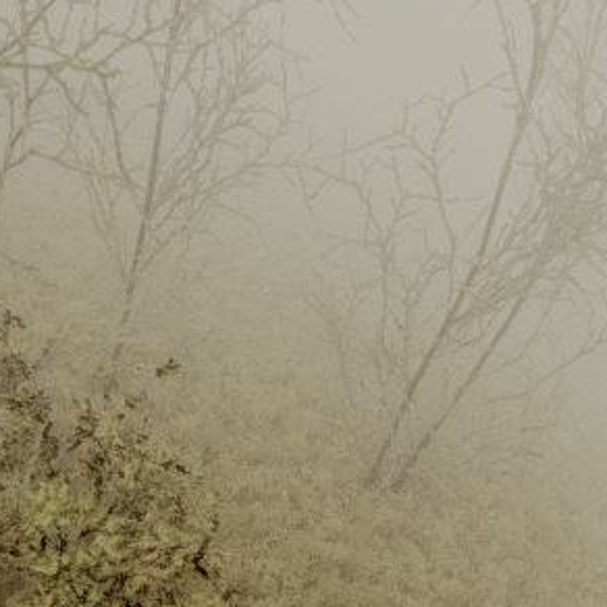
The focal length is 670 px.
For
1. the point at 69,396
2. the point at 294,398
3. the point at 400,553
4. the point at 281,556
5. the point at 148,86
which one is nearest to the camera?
the point at 281,556

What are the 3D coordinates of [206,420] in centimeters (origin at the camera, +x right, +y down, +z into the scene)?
(-167, 209, 1163)

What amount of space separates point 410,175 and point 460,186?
5.28 metres

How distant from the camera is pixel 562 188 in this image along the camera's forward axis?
28.0ft

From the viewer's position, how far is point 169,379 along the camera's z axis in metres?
12.3

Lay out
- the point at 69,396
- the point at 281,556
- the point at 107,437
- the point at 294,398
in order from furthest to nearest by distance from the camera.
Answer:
the point at 294,398, the point at 69,396, the point at 281,556, the point at 107,437

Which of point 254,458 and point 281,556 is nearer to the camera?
point 281,556

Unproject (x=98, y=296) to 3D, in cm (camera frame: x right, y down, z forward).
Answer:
(-425, -3, 1471)

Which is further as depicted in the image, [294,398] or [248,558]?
[294,398]

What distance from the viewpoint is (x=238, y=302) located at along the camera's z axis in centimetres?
1650

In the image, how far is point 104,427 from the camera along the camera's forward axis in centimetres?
508

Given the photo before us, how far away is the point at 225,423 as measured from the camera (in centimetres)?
1253

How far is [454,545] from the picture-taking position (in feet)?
35.9

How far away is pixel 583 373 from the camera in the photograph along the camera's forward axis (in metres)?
21.8

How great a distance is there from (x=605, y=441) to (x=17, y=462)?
15.2 meters

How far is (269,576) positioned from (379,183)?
29.5 metres

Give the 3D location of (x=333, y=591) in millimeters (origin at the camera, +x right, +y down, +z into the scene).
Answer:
(419, 4059, 8801)

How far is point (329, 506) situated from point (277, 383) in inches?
162

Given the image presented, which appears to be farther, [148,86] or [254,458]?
[148,86]

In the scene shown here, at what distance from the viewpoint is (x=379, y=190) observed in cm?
3261

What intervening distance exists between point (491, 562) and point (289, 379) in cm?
607

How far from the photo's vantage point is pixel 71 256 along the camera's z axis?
15908mm
